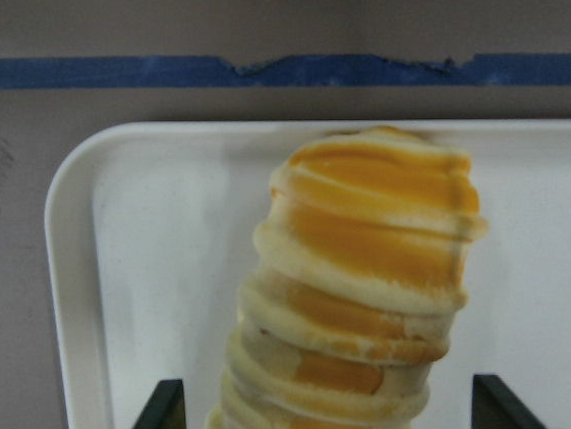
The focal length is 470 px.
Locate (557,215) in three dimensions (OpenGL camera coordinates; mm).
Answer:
(93, 0, -158)

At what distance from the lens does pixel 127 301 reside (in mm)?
172

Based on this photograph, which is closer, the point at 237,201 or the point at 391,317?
the point at 391,317

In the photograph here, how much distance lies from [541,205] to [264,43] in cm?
10.8

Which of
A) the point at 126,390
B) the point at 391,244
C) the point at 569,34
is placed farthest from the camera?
the point at 126,390

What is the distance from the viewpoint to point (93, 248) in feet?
0.550

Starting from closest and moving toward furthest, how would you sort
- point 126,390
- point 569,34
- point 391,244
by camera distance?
1. point 391,244
2. point 569,34
3. point 126,390

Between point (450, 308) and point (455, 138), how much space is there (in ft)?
0.189

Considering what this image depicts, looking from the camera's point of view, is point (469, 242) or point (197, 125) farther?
point (197, 125)

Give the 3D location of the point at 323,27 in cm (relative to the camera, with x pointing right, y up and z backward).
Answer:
(1.2, 6.0, -15.1)

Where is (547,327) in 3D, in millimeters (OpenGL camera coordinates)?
(94, -41, -167)

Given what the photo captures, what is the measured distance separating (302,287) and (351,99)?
66mm

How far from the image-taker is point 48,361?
0.181 metres

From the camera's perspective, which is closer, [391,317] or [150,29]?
[391,317]

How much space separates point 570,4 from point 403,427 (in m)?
0.140

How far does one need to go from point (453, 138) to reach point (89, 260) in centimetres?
13.2

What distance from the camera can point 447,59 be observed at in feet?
0.495

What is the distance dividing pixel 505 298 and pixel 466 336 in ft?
0.064

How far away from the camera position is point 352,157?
0.418 feet

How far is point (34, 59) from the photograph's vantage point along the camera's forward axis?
0.157 m

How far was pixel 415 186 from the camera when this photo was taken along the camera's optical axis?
125mm

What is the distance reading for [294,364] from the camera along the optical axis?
0.427 feet

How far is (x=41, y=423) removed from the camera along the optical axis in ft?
0.614
